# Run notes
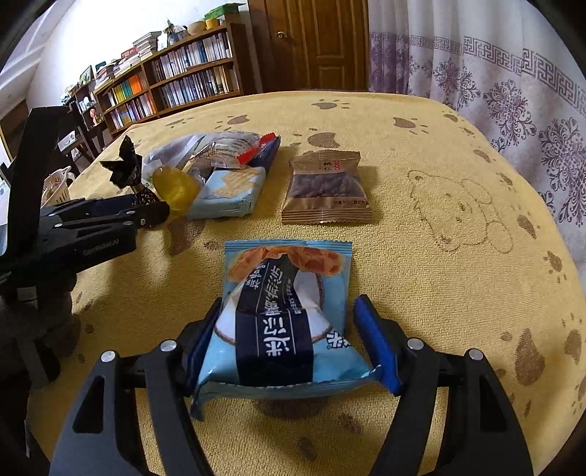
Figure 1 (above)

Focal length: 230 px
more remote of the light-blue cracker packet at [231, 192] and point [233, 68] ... Point [233, 68]
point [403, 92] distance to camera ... 86.2 centimetres
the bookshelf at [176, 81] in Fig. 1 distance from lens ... 122.1 centimetres
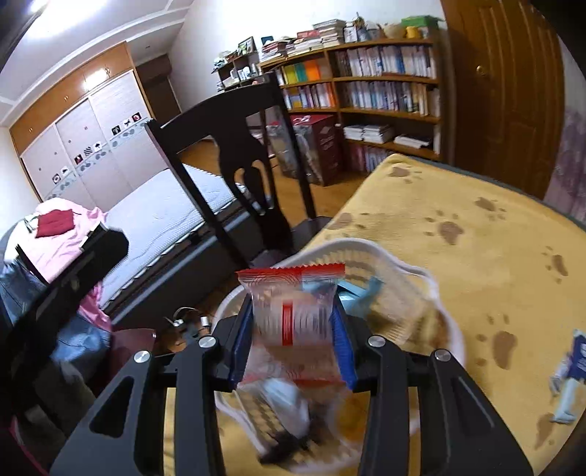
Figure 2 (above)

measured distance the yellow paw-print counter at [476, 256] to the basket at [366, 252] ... 16.7 centimetres
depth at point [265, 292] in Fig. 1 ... 9.4 centimetres
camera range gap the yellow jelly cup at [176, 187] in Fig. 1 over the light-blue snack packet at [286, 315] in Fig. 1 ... 8.5 centimetres
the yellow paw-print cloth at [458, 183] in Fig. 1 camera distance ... 17.3 centimetres
